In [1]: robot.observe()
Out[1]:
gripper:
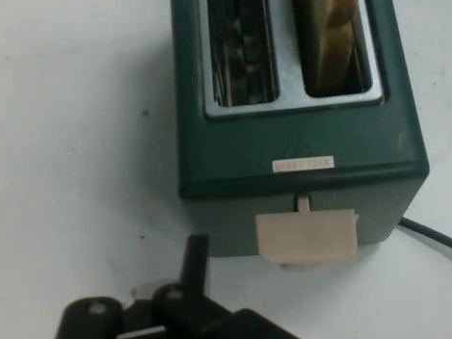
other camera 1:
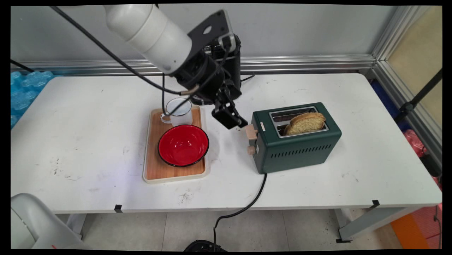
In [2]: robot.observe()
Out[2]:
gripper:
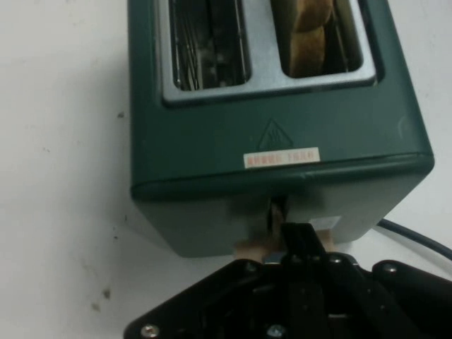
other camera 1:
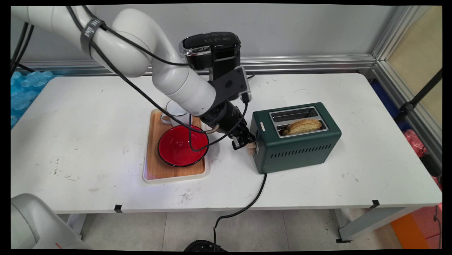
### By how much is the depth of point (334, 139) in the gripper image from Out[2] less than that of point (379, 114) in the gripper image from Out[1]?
12.3 centimeters.

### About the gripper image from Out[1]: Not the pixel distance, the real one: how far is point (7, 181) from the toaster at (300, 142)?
28.6 centimeters.

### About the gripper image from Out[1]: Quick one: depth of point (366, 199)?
31.7 centimeters.

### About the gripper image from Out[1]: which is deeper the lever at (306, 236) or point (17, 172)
Point (17, 172).

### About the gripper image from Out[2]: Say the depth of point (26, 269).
32.9 centimeters.

